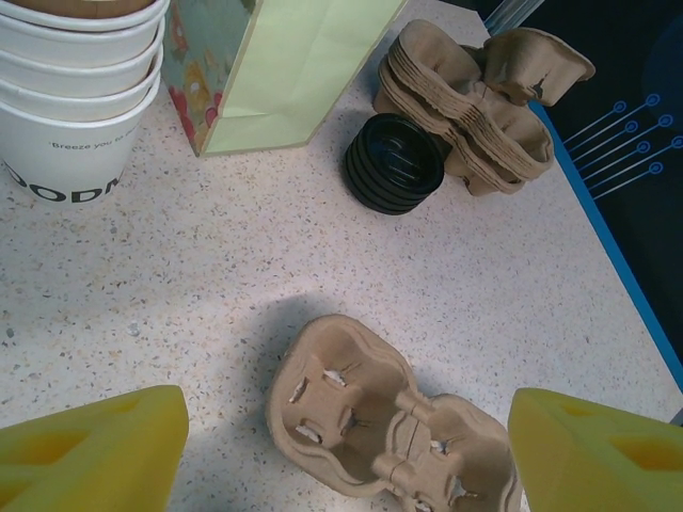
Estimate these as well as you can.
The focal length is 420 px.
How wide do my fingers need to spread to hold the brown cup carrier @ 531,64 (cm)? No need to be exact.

6 centimetres.

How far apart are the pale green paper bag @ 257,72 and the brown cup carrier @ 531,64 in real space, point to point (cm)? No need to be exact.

28 centimetres.

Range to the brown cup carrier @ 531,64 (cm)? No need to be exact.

40 centimetres.

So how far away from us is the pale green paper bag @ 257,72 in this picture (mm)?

274 millimetres.

